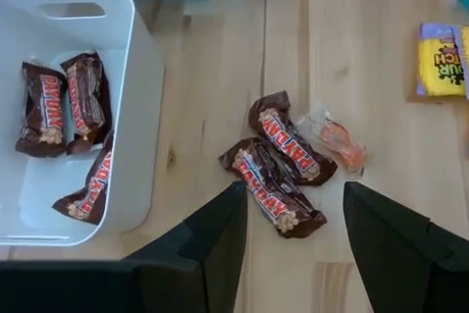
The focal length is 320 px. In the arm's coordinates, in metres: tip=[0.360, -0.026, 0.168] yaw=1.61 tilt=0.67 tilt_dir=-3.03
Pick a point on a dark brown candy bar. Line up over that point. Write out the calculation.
Dark brown candy bar: pixel (289, 211)
Spot straight below the gripper: (293, 221)
Gap right in the picture: about -0.003 m
Gap up in the picture: about 0.008 m
Picture right, in the arm's axes = (cos(yaw), sin(yaw)) = (cos(1.61), sin(1.61)) = (-0.039, 0.999)
Picture up, in the arm's axes = (-sin(yaw), cos(yaw)) = (-0.999, -0.039)
Move = gap right * picture right + gap up * picture up = -0.003 * (-0.039, 0.999) + 0.008 * (-0.999, -0.039) = (-0.008, -0.003) m
Target = tip + move = (0.360, -0.026) + (-0.008, -0.003) = (0.352, -0.029) m
Length of the move = sqrt((-0.008)^2 + (-0.003)^2) = 0.009 m
Lined up to begin with (within 0.02 m)? 0.009 < 0.02, so yes
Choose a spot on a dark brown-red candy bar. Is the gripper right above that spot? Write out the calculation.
Dark brown-red candy bar: pixel (311, 167)
Spot straight below the gripper: (293, 221)
Gap right in the picture: about 0.016 m
Gap up in the picture: about 0.043 m
Picture right, in the arm's axes = (cos(yaw), sin(yaw)) = (cos(1.61), sin(1.61)) = (-0.039, 0.999)
Picture up, in the arm's axes = (-sin(yaw), cos(yaw)) = (-0.999, -0.039)
Move = gap right * picture right + gap up * picture up = 0.016 * (-0.039, 0.999) + 0.043 * (-0.999, -0.039) = (-0.044, 0.014) m
Target = tip + move = (0.360, -0.026) + (-0.044, 0.014) = (0.316, -0.012) m
Length of the move = sqrt((-0.044)^2 + 0.014^2) = 0.046 m
Lined up (within 0.02 m)? 0.046 >= 0.02, so no
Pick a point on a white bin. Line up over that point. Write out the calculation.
White bin: pixel (11, 184)
Spot straight below the gripper: (293, 221)
Gap right in the picture: about -0.250 m
Gap up in the picture: about 0.033 m
Picture right, in the arm's axes = (cos(yaw), sin(yaw)) = (cos(1.61), sin(1.61)) = (-0.039, 0.999)
Picture up, in the arm's axes = (-sin(yaw), cos(yaw)) = (-0.999, -0.039)
Move = gap right * picture right + gap up * picture up = -0.250 * (-0.039, 0.999) + 0.033 * (-0.999, -0.039) = (-0.023, -0.251) m
Target = tip + move = (0.360, -0.026) + (-0.023, -0.251) = (0.337, -0.277) m
Length of the move = sqrt((-0.023)^2 + (-0.251)^2) = 0.252 m
Lined up to begin with (within 0.02 m)? 0.252 >= 0.02, so no
